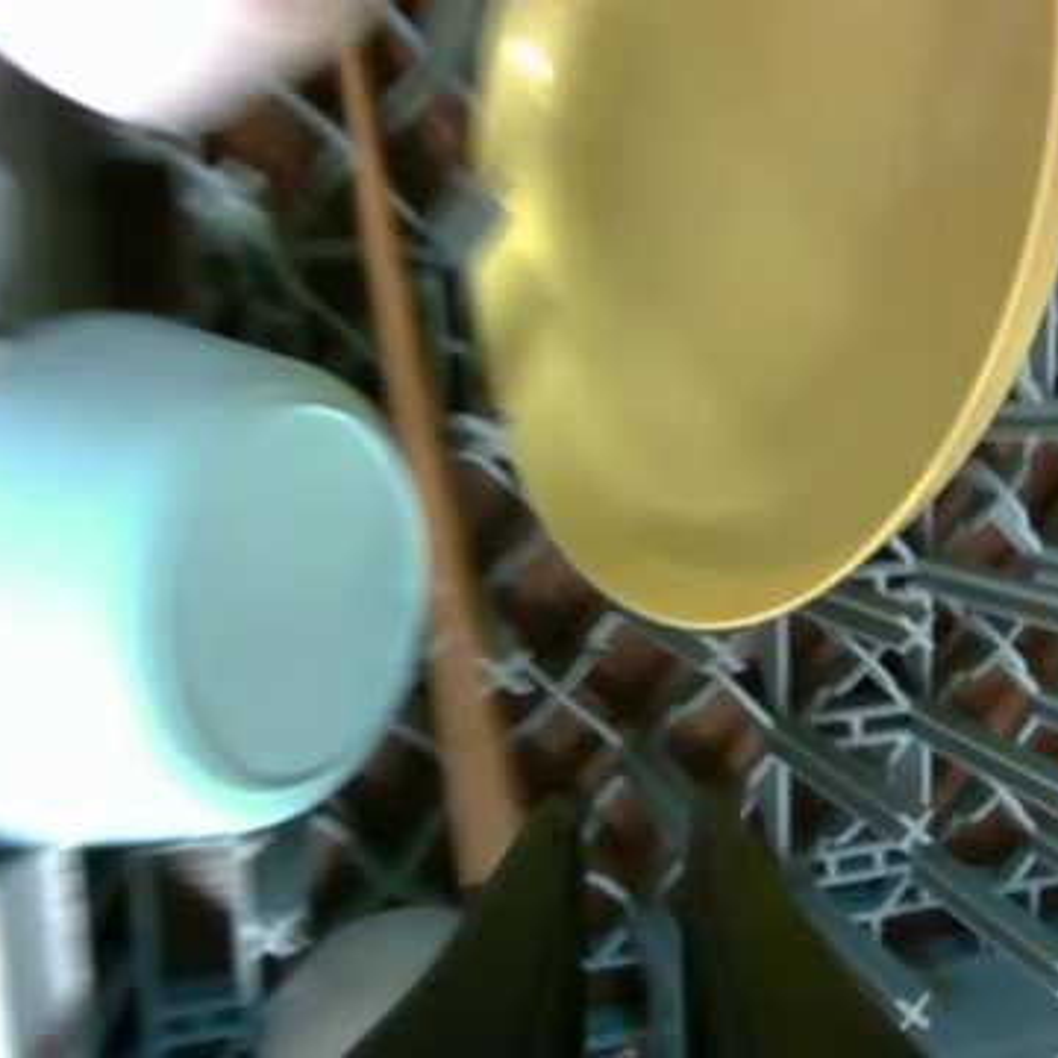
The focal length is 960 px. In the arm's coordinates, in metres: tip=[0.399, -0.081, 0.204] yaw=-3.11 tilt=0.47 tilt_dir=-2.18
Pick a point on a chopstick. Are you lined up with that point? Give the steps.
Chopstick: at (468, 724)
Spot straight below the gripper: (452, 639)
Gap right in the picture ≈ 0.003 m
Gap up in the picture ≈ -0.019 m
Picture right, in the arm's axes = (cos(yaw), sin(yaw)) = (cos(-3.11), sin(-3.11)) = (-1.000, -0.032)
Picture up, in the arm's axes = (-sin(yaw), cos(yaw)) = (0.032, -1.000)
Move = gap right × picture right + gap up × picture up = 0.003 × (-1.000, -0.032) + (-0.019) × (0.032, -1.000) = (-0.004, 0.019) m
Goal = tip + move = (0.399, -0.081) + (-0.004, 0.019) = (0.395, -0.062) m
Length of the move = √((-0.004)² + 0.019²) = 0.019 m
Lined up (within 0.02 m)? 0.019 < 0.02, so yes
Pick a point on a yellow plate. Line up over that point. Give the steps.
Yellow plate: at (783, 166)
Spot straight below the gripper: (452, 639)
Gap right in the picture ≈ 0.061 m
Gap up in the picture ≈ 0.101 m
Picture right, in the arm's axes = (cos(yaw), sin(yaw)) = (cos(-3.11), sin(-3.11)) = (-1.000, -0.032)
Picture up, in the arm's axes = (-sin(yaw), cos(yaw)) = (0.032, -1.000)
Move = gap right × picture right + gap up × picture up = 0.061 × (-1.000, -0.032) + 0.101 × (0.032, -1.000) = (-0.058, -0.103) m
Goal = tip + move = (0.399, -0.081) + (-0.058, -0.103) = (0.341, -0.184) m
Length of the move = √((-0.058)² + (-0.103)²) = 0.118 m
Already lined up (within 0.02 m)? 0.118 ≥ 0.02, so no
